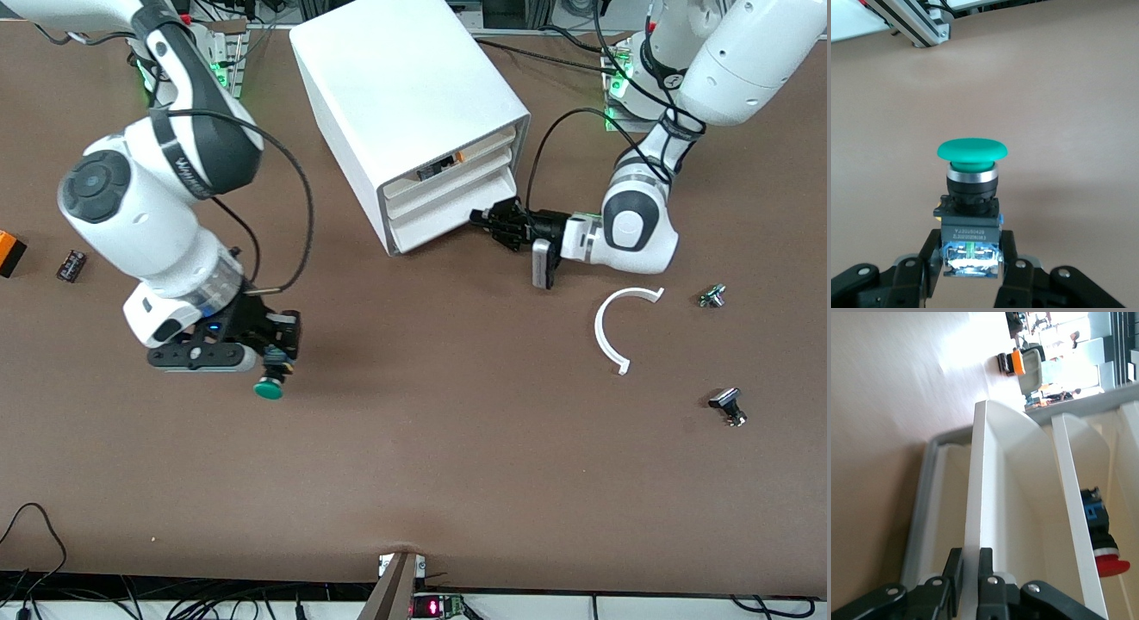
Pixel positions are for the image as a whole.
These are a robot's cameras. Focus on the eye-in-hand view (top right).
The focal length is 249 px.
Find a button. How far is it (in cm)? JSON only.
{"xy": [972, 150], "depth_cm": 13.2}
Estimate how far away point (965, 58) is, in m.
0.457
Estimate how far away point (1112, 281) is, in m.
0.385
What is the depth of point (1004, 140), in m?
0.436
